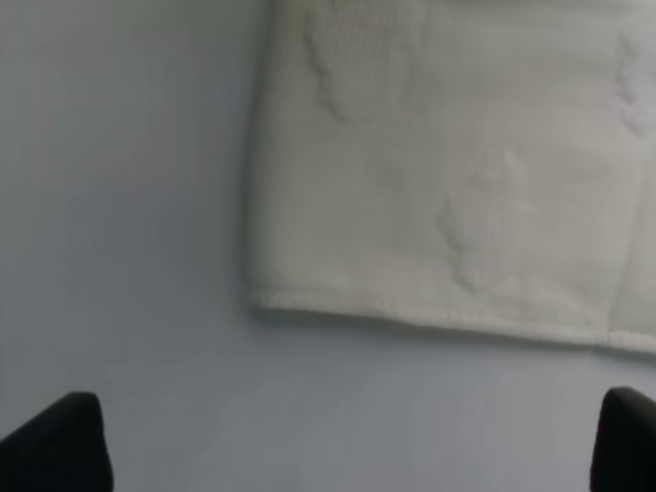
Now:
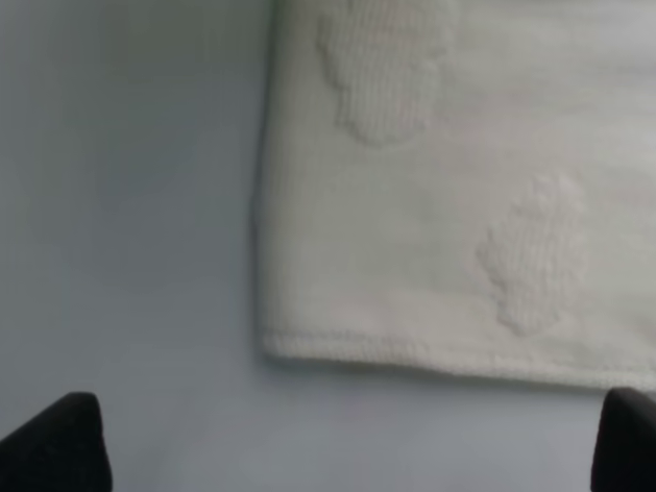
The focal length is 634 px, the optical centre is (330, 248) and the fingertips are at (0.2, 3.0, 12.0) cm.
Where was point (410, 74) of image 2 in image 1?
[381, 63]
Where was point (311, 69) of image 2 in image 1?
[297, 56]
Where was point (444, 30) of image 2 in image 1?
[411, 27]
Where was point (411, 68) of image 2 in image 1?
[382, 58]
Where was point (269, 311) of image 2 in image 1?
[256, 266]
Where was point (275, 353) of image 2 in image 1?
[261, 304]
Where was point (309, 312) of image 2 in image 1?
[290, 268]
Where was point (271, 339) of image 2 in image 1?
[257, 291]
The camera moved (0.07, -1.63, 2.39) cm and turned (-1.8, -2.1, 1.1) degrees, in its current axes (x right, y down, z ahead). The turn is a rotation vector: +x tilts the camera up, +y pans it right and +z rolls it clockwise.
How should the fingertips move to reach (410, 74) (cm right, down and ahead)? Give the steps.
Match in image 1: (381, 63)
Lens distortion: small
With the camera's turn undone = (381, 63) rotated by (1.8, 2.1, -1.1) degrees = (401, 39)
Disparity in y = 39 - 74 = -35 px
Pixels from centre = 39 - 248 = -209 px
Depth = (focal length * move down - pixels from centre * move ahead) / disparity = (634 * (-1.63) - (-209) * 2.39) / (-35) = (-1033.42 - (-499.51)) / (-35) = -533.91 / (-35) = 15.3 cm
Right of the camera = (x - centre x) * depth / focal length = (410 - 330) * 15.3 / 634 = 1.9 cm
Down from the camera = (y - centre y) * depth / focal length = (74 - 248) * 15.3 / 634 = -4.2 cm
Offset = (right, down, depth) - fingertips = (1.9, -4.2, 15.3) - (0.2, 3.0, 12.0) = (1.7, -7.2, 3.3) cm
Would the fingertips close on that exact spot? no
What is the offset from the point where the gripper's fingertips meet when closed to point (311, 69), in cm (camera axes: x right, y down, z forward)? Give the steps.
Match in image 1: (297, 56)
Lens distortion: small
With the camera's turn undone = (297, 56) rotated by (1.8, 2.1, -1.1) degrees = (316, 35)
Disparity in y = 35 - 69 = -34 px
Pixels from centre = 35 - 248 = -213 px
Depth = (focal length * move down - pixels from centre * move ahead) / disparity = (634 * (-1.63) - (-213) * 2.39) / (-34) = (-1033.42 - (-509.07)) / (-34) = -524.35 / (-34) = 15.4 cm
Right of the camera = (x - centre x) * depth / focal length = (311 - 330) * 15.4 / 634 = -0.5 cm
Down from the camera = (y - centre y) * depth / focal length = (69 - 248) * 15.4 / 634 = -4.3 cm
Offset = (right, down, depth) - fingertips = (-0.5, -4.3, 15.4) - (0.2, 3.0, 12.0) = (-0.7, -7.3, 3.4) cm
Would the fingertips close on that exact spot? no
